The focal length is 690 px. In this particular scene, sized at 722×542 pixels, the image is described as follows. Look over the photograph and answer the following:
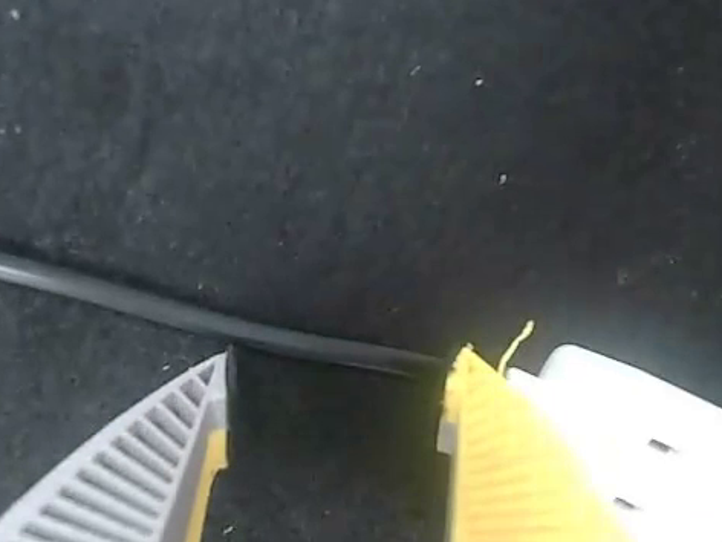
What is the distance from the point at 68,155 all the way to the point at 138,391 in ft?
0.142

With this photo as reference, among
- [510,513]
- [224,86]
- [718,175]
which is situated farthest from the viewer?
[718,175]

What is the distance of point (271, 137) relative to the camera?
0.119 meters

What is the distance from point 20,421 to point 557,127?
11.0 cm

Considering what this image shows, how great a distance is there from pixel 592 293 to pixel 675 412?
25 millimetres

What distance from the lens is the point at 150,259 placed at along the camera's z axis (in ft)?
0.391

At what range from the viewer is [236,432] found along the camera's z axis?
0.425ft

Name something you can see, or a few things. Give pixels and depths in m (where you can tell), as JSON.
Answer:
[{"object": "thin black cord", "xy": [34, 274]}, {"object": "white outlet socket block", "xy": [672, 473], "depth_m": 0.133}]

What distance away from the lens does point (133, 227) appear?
11.8 centimetres

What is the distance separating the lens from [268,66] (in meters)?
0.117

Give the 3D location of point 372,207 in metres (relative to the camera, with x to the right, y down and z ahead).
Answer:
(0.002, -0.011, 0.125)

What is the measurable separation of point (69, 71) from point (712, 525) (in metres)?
0.140

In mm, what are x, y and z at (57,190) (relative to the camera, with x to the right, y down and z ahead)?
(-51, -14, 114)

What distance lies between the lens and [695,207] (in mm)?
138

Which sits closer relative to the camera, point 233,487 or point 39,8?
point 39,8

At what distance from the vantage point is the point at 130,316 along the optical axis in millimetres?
121

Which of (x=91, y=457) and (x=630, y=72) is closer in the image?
(x=91, y=457)

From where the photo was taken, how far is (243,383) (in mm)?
128
